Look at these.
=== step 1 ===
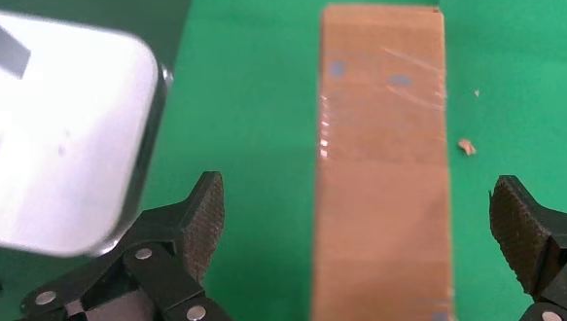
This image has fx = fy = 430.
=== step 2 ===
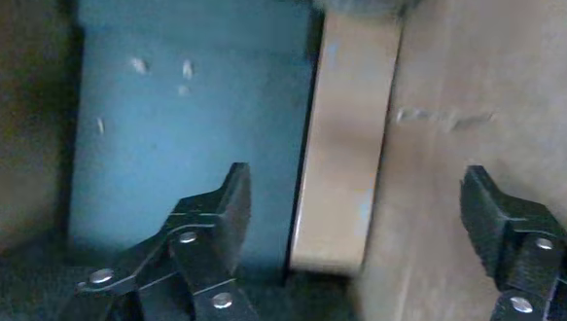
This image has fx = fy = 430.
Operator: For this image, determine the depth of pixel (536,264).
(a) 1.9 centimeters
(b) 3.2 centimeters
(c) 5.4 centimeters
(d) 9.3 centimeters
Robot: (d) 9.3 centimeters
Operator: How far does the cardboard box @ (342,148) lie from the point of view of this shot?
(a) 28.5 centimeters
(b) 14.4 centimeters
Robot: (a) 28.5 centimeters
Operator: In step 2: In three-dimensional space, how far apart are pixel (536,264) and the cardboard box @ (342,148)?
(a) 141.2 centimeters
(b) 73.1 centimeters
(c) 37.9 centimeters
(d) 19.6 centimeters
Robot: (d) 19.6 centimeters
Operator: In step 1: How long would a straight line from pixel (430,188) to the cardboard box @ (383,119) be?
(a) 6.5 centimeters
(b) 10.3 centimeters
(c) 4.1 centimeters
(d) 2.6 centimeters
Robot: (c) 4.1 centimeters
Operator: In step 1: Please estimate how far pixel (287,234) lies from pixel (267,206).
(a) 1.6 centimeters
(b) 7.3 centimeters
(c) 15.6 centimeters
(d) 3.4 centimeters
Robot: (d) 3.4 centimeters
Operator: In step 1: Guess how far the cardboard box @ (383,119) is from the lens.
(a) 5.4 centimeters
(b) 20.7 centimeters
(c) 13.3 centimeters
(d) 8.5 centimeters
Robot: (b) 20.7 centimeters
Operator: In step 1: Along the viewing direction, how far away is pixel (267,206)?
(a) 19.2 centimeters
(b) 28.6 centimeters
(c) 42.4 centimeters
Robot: (c) 42.4 centimeters
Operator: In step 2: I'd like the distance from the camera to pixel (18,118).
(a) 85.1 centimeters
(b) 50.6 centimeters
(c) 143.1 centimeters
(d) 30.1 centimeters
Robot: (d) 30.1 centimeters
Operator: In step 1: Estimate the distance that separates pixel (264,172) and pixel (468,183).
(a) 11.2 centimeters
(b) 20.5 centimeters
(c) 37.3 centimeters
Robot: (b) 20.5 centimeters
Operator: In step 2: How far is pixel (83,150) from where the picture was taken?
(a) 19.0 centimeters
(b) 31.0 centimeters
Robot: (b) 31.0 centimeters
